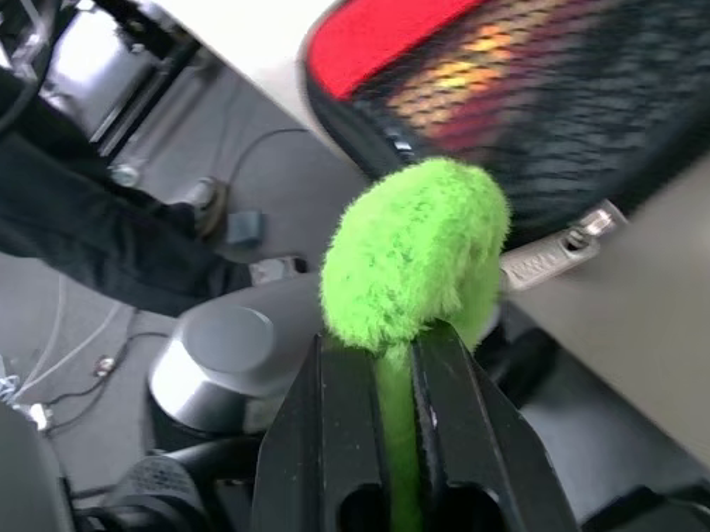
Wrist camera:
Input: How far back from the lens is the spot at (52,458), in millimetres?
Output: Estimated at 152 millimetres.
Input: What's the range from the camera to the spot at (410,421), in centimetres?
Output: Looks like 7.2 centimetres.
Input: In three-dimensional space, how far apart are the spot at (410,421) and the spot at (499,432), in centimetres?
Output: Around 1.1 centimetres, point to point.
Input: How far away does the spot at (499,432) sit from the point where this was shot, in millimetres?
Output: 68 millimetres.
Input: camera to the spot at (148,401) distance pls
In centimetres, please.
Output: It's 32.1 centimetres away.
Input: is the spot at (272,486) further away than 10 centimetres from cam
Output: No
